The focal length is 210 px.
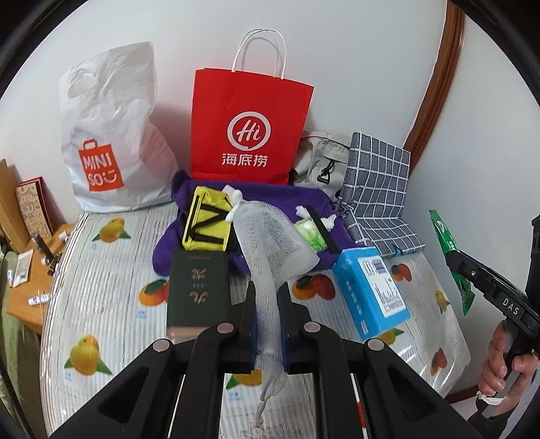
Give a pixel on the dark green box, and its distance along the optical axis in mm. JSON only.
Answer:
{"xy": [199, 290], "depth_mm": 233}

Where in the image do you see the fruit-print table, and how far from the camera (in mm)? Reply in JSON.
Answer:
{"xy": [101, 270], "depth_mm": 267}

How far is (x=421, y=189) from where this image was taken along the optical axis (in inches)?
23.47

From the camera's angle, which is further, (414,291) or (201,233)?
(414,291)

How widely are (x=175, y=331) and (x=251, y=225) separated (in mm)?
150

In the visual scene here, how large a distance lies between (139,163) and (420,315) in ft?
2.055

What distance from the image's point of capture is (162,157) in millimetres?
338

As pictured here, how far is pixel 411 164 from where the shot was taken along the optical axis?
61.0cm

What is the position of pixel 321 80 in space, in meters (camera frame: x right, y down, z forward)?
(0.139, -0.390, 0.407)

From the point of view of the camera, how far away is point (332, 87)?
426 mm

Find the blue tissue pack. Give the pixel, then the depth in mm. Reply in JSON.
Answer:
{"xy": [371, 290], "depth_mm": 291}

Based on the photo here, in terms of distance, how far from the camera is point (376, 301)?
279 millimetres

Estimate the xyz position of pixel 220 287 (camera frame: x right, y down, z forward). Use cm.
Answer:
(-5.6, 6.4, 24.3)

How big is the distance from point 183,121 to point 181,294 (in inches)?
15.79

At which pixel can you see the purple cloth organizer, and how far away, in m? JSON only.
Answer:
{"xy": [280, 199], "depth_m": 0.477}

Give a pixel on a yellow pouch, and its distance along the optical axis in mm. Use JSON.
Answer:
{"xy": [206, 220], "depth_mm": 318}

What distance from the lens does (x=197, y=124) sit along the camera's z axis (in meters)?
0.338

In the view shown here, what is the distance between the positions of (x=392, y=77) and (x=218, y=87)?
521mm

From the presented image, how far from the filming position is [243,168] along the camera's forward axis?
0.430 m

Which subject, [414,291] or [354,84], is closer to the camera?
[414,291]

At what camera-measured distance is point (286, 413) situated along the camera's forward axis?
195mm

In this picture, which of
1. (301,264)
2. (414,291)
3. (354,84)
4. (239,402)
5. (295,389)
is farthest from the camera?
(354,84)

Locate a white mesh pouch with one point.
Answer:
(273, 243)
